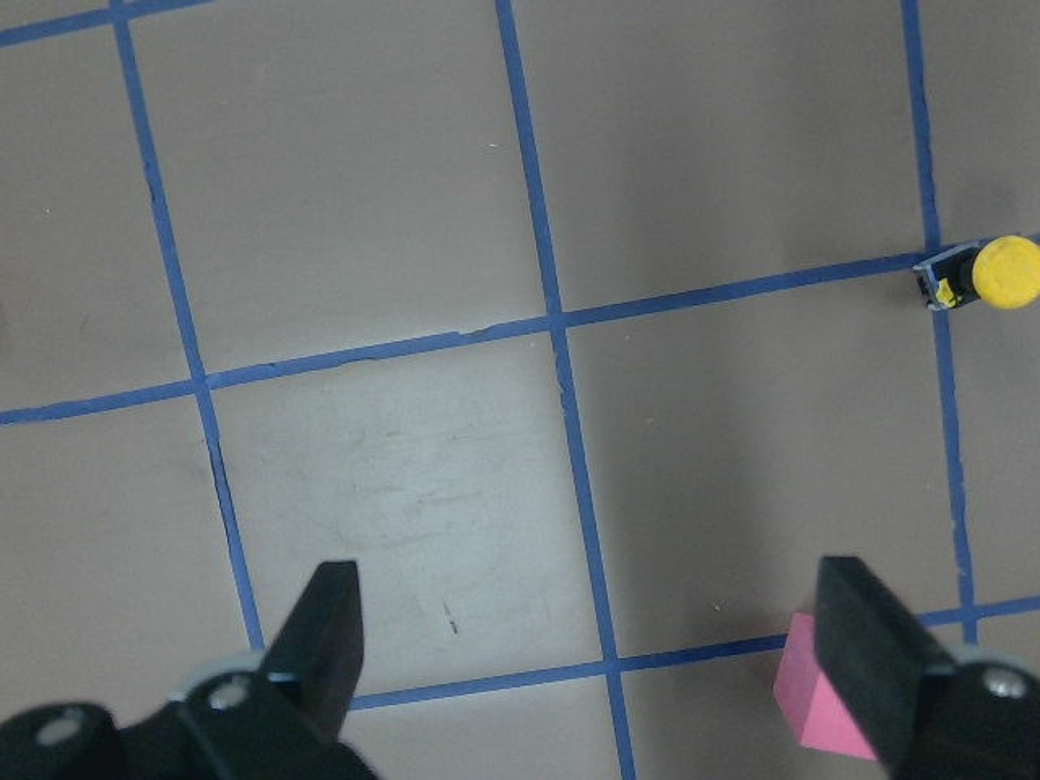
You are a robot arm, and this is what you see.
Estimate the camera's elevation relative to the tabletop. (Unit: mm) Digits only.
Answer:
484
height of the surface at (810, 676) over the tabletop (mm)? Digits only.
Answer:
49
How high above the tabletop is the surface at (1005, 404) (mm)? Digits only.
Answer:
0
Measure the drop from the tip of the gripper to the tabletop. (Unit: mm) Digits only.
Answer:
332
